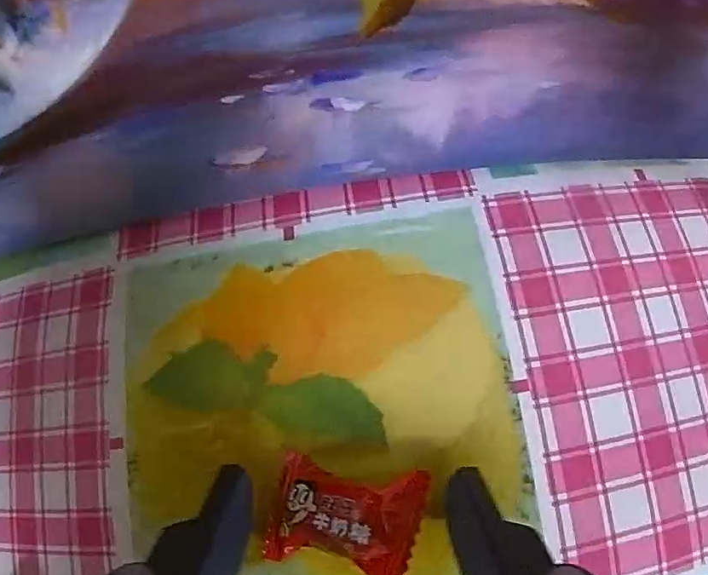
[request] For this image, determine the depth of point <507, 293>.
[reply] I'd estimate 14.9 centimeters.
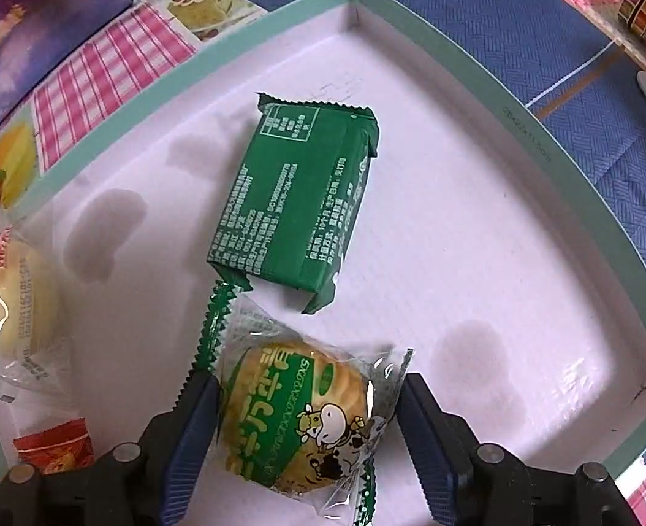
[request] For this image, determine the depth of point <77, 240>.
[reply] I'd estimate 16.7 centimeters.
